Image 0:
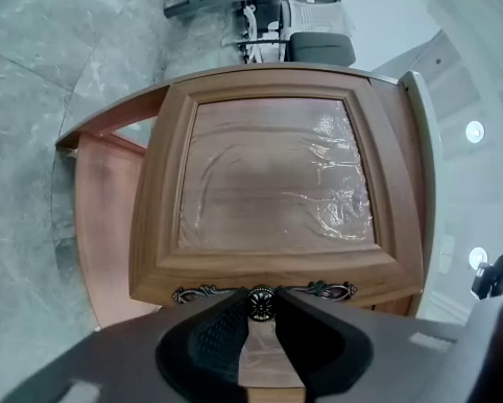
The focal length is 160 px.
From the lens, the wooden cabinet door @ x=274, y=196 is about 13.4cm away.
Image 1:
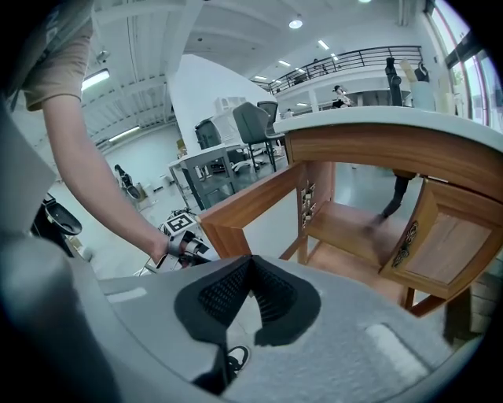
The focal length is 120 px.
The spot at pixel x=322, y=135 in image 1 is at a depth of 19.0cm.
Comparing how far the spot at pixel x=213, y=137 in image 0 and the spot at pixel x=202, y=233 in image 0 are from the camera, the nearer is the spot at pixel x=202, y=233 in image 0.
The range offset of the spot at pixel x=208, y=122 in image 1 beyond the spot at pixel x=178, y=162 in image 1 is 22.1cm.
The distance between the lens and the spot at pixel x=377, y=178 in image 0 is 12.8cm.
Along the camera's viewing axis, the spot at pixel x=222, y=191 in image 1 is 154.5cm out.
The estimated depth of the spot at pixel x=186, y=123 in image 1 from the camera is 185.8cm.
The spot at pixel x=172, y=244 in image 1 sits 20.7cm from the camera.
